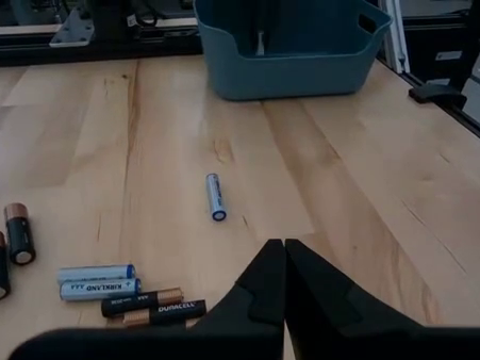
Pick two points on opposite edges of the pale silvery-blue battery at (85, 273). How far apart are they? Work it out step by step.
Actual span ≈ 4.4 cm
Endpoints: (57, 276), (134, 270)
Span in the image = √((134 - 57)² + (276 - 270)²) = 77 px
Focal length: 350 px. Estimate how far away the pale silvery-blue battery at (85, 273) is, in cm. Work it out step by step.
Distance from the camera = focal length × actual span / span in the image = 350 × 4.4 / 77 = 20.0 cm
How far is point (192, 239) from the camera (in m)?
0.232
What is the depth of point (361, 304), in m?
0.064
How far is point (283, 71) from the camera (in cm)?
35.5
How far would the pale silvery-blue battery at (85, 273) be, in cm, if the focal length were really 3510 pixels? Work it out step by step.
Distance from the camera = focal length × actual span / span in the image = 3510 × 4.4 / 77 = 200.6 cm
